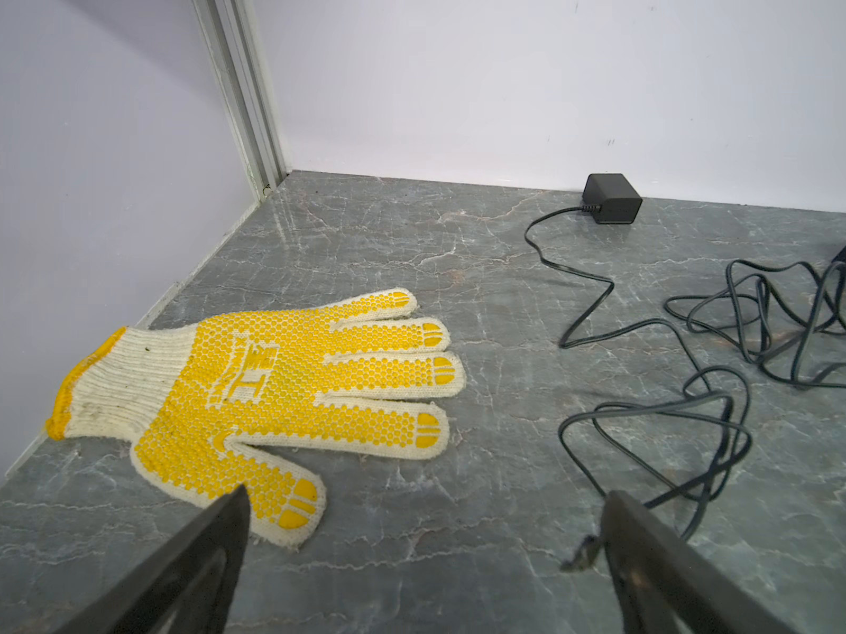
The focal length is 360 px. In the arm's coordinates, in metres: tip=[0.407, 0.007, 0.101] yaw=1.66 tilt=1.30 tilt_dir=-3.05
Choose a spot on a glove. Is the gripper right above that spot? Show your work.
Glove: at (235, 381)
Going straight down, the gripper lands at: (414, 602)
Gap right in the image: about -0.110 m
Gap up in the image: about 0.103 m
Image right, in the arm's axes = (cos(yaw), sin(yaw)) = (cos(1.66), sin(1.66)) = (-0.089, 0.996)
Image up, in the arm's axes = (-sin(yaw), cos(yaw)) = (-0.996, -0.089)
Move = gap right * image right + gap up * image up = -0.110 * (-0.089, 0.996) + 0.103 * (-0.996, -0.089) = (-0.093, -0.119) m
New position = tip + move = (0.407, 0.007) + (-0.093, -0.119) = (0.314, -0.112) m
Distance to move = sqrt((-0.093)^2 + (-0.119)^2) = 0.151 m
Lined up (within 0.02 m)? 0.151 >= 0.02, so no
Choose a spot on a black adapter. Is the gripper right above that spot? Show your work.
Black adapter: at (608, 192)
Going straight down, the gripper lands at: (414, 602)
Gap right in the image: about 0.185 m
Gap up in the image: about 0.282 m
Image right, in the arm's axes = (cos(yaw), sin(yaw)) = (cos(1.66), sin(1.66)) = (-0.089, 0.996)
Image up, in the arm's axes = (-sin(yaw), cos(yaw)) = (-0.996, -0.089)
Move = gap right * image right + gap up * image up = 0.185 * (-0.089, 0.996) + 0.282 * (-0.996, -0.089) = (-0.297, 0.159) m
New position = tip + move = (0.407, 0.007) + (-0.297, 0.159) = (0.110, 0.166) m
Distance to move = sqrt((-0.297)^2 + 0.159^2) = 0.337 m
Lined up (within 0.02 m)? 0.337 >= 0.02, so no
